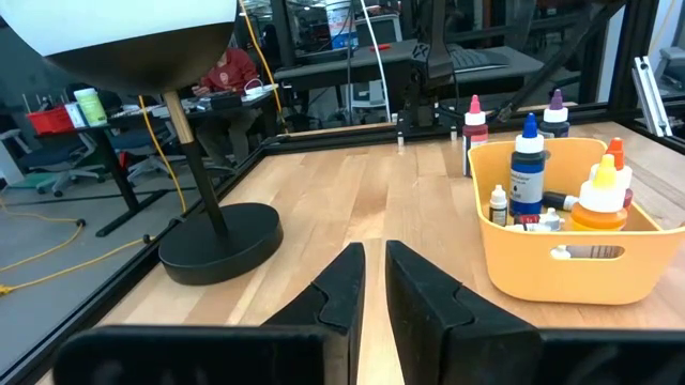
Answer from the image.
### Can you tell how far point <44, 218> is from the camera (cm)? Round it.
Estimated at 268 centimeters.

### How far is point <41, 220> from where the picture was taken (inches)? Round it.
I'd say 104 inches.

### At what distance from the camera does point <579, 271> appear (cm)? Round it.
I'd say 26 centimeters.

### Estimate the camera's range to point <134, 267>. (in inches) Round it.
Point <134, 267> sits about 16 inches away.

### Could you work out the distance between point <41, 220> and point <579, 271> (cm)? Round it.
They're about 347 centimeters apart.

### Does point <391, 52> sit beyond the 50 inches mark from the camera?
No

